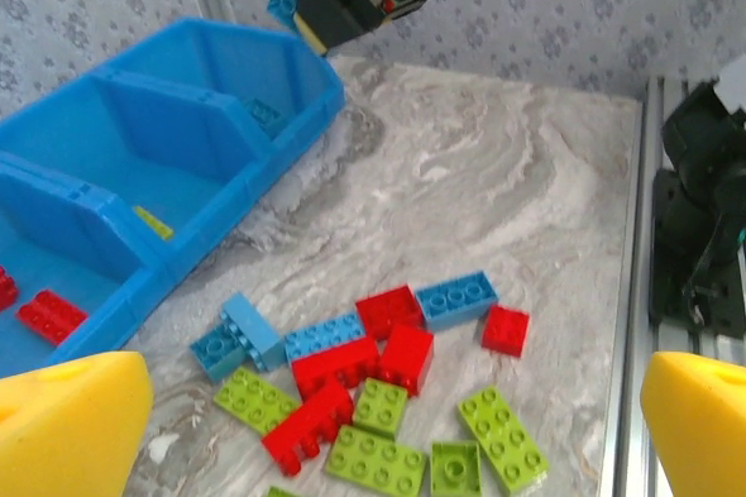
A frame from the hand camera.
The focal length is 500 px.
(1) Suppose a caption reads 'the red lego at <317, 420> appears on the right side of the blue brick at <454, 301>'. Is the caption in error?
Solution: yes
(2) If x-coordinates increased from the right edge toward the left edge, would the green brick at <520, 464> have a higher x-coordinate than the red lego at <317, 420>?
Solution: no
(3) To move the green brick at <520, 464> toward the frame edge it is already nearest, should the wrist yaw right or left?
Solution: left
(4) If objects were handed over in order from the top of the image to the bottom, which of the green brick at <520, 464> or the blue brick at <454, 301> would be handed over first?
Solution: the blue brick
